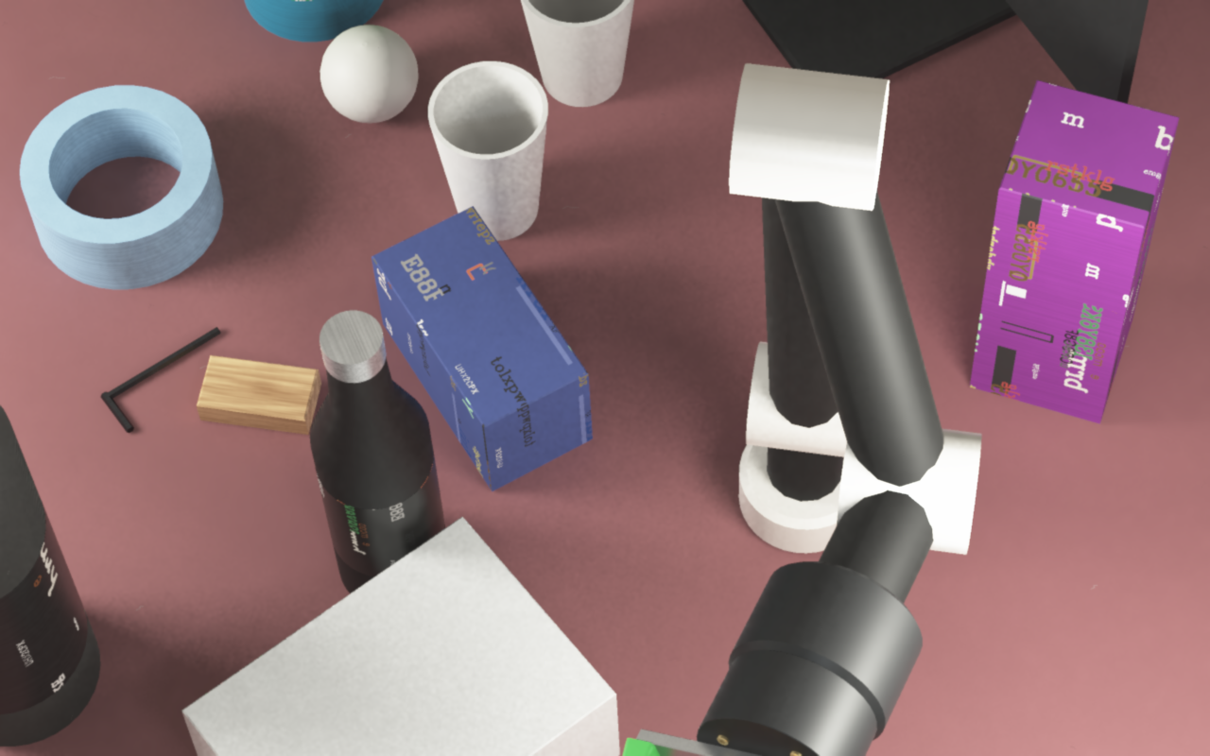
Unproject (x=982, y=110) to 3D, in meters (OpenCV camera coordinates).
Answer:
(0.220, -0.156, 1.770)

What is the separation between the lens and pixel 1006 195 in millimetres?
1509

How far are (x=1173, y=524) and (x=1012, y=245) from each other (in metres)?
0.195

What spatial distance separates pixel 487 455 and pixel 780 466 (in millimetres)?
158

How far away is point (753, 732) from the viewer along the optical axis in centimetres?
123.1

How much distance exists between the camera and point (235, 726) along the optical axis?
1.500 metres

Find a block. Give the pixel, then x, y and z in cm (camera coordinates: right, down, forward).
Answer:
(259, 394), at (-19.0, 0.9, 166.5)

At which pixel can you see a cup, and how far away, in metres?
[487, 126], 1.717 metres

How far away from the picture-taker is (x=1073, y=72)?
1.631 meters

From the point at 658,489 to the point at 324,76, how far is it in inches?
12.54

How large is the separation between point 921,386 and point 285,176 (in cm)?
58.6

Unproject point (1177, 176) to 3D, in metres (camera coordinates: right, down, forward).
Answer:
(0.329, -0.116, 1.742)

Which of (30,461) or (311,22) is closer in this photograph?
(30,461)

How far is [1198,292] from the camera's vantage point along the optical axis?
5.583ft

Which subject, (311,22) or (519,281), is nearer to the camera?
(519,281)

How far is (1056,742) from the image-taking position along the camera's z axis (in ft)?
5.134

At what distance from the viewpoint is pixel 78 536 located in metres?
1.643

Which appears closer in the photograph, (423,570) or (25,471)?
(25,471)

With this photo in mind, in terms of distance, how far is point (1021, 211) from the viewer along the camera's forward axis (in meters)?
1.516
